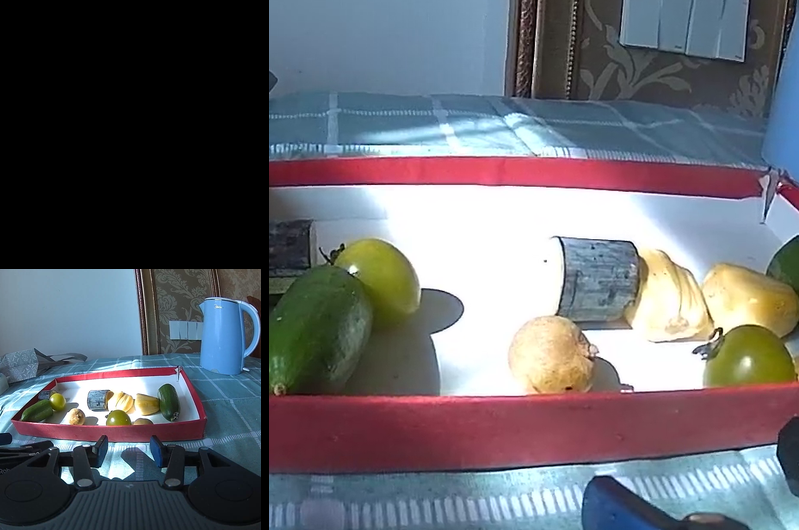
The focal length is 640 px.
### Determine whether the red tray at (509, 440) is positioned farther from the camera than pixel (273, 410).
yes

### Tell me how far into the scene pixel (274, 200) sits, measured from the camera.
311 millimeters

### How far is pixel (577, 128) from where the picture was taken?
555 millimeters

### camera distance: pixel (785, 120) less than pixel (454, 31)?
yes

### Please tell me whether pixel (577, 508) or pixel (526, 294) is farther from the camera.
pixel (526, 294)

### How long would a straight line from pixel (785, 120) to the red tray at (509, 440) be?
455 millimeters

